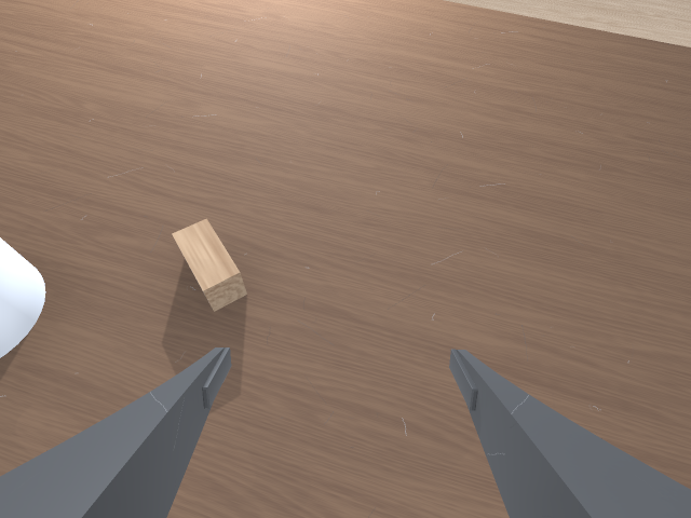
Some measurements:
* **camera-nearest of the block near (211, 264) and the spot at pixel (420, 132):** The block near (211, 264)
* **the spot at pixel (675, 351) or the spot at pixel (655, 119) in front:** The spot at pixel (675, 351)
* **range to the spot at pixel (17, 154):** 32.2 cm
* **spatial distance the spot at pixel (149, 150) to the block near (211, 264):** 15.6 cm
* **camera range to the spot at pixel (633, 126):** 38.3 cm
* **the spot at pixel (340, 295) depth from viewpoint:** 26.7 cm
